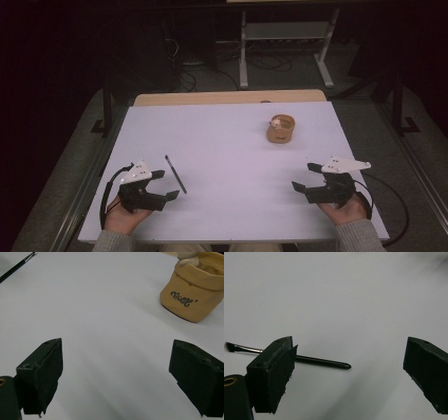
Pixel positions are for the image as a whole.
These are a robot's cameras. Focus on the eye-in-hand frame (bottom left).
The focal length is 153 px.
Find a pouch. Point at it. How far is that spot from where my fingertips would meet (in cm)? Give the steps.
Where the fingertips would meet: at (113, 344), depth ≈ 11.2 cm
Pouch: at (200, 289), depth ≈ 19.4 cm
Ahead = object depth − fingertip depth = 19.4 − 11.2 = 8.2 cm
Right of the fingertips ≈ 11.8 cm
Down from the fingertips ≈ -6.6 cm
Total distance = √(ahead² + right² + down²) = √(8.2² + 11.8² + (-6.6)²) = 15.8 cm
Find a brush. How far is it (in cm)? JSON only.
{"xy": [15, 269], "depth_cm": 34.6}
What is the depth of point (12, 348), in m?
0.207
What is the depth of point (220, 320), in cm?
23.4
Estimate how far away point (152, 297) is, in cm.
27.3
